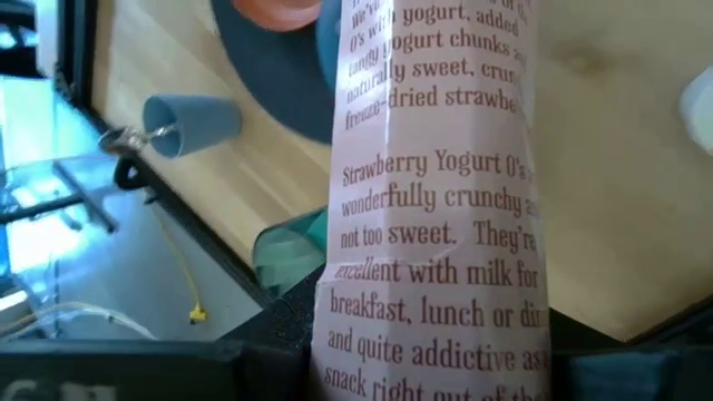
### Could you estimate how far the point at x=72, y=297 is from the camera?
Approximately 134.5 inches.

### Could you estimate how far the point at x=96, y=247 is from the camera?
Approximately 111.7 inches.

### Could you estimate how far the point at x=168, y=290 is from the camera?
Approximately 97.4 inches.

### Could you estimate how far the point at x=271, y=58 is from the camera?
Approximately 17.3 inches.

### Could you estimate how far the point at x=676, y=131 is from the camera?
Approximately 10.9 inches.

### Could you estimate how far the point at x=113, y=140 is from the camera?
Approximately 16.5 inches.

